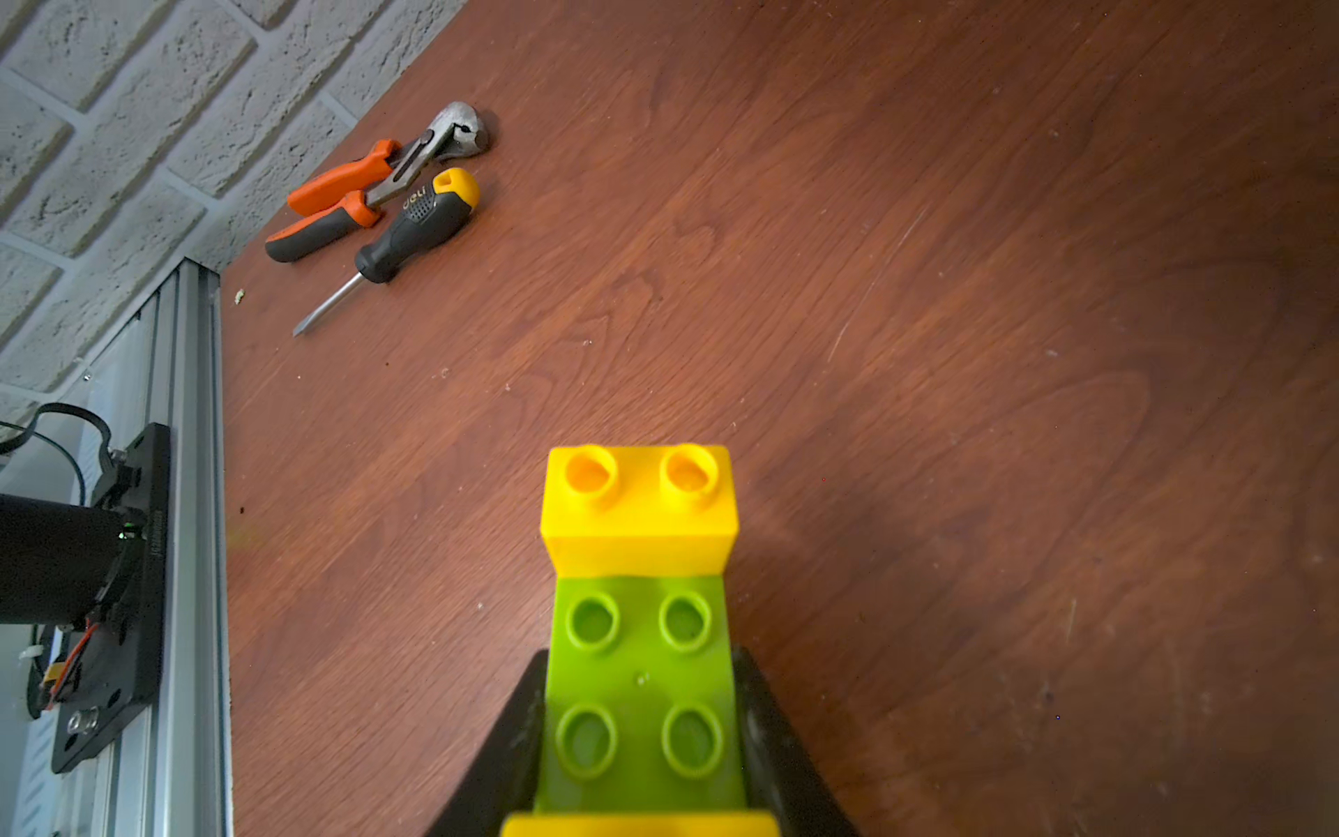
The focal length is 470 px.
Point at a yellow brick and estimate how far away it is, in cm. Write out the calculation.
Location: (639, 507)
Edge pixels: (542, 511), (735, 510)
Apparent size = √((735 − 542)² + (511 − 510)²) = 193 px
Real size ≈ 3.3 cm
Depth = focal length × real size ÷ apparent size = 470 × 3.3 ÷ 193 = 8.0 cm
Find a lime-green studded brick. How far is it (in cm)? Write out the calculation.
Location: (639, 713)
Edge pixels: (546, 695), (733, 693)
Apparent size = √((733 − 546)² + (695 − 693)²) = 187 px
Real size ≈ 3.1 cm
Depth = focal length × real size ÷ apparent size = 470 × 3.1 ÷ 187 = 7.8 cm
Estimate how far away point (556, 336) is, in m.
0.209
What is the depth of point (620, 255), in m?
0.209
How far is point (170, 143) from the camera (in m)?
0.418
